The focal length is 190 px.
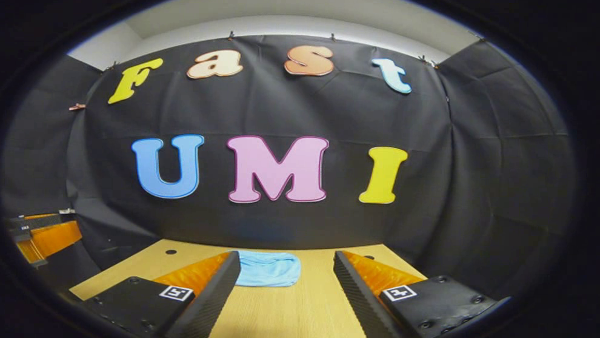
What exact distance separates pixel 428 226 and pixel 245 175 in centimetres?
94.8

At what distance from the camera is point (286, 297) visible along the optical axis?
1.388 feet

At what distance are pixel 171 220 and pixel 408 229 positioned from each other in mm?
1144

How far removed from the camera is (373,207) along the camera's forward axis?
73.5 centimetres

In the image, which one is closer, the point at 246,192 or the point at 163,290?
the point at 163,290

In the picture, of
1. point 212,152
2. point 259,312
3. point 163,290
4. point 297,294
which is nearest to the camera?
point 163,290

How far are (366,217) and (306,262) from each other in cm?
33.7

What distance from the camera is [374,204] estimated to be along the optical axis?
0.734m

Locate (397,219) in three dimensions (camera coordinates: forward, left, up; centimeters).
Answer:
(77.5, -49.1, -26.4)

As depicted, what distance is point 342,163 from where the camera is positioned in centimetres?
66.9

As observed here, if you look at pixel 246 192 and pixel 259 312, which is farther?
pixel 246 192

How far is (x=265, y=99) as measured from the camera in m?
0.580

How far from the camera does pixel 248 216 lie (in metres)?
0.679

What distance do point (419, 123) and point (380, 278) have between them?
81.7cm

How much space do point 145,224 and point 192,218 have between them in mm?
324

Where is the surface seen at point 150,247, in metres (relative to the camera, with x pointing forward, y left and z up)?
(0.550, 0.704, -0.400)

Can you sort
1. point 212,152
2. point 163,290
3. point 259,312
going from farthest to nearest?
point 212,152, point 259,312, point 163,290

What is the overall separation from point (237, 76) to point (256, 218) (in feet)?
2.049

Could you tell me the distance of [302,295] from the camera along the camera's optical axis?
436 mm

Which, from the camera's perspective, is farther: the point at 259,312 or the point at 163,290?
the point at 259,312

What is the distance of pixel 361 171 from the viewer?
68.6cm

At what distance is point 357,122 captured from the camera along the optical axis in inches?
24.94

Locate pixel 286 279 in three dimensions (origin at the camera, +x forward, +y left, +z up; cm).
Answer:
(52.3, 3.8, -42.8)
